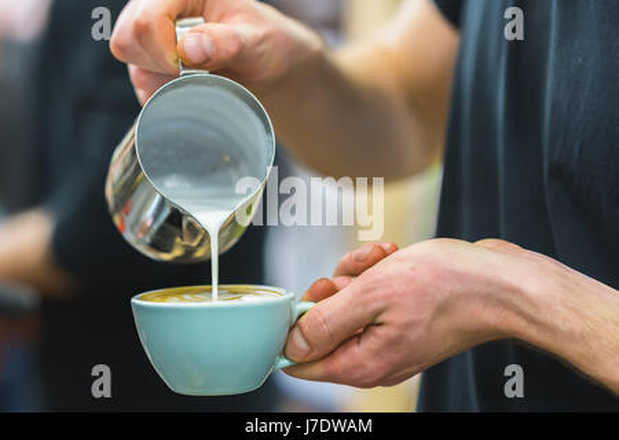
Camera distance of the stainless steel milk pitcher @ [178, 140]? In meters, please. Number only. 0.721
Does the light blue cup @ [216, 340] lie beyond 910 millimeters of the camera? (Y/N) N
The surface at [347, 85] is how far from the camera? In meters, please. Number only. 0.944
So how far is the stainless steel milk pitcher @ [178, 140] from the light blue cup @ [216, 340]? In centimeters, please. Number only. 14.1
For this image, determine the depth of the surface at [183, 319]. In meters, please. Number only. 0.645
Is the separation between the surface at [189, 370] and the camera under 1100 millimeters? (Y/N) Y
